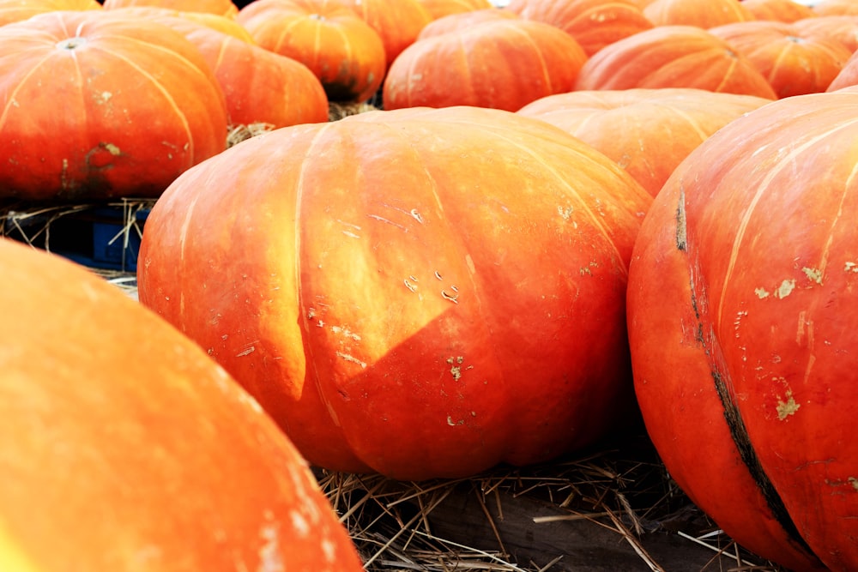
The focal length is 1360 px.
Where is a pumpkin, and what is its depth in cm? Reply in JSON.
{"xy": [408, 285], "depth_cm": 161.7}
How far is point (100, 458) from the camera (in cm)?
95.5
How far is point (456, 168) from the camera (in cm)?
171.4
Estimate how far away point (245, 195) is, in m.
1.708
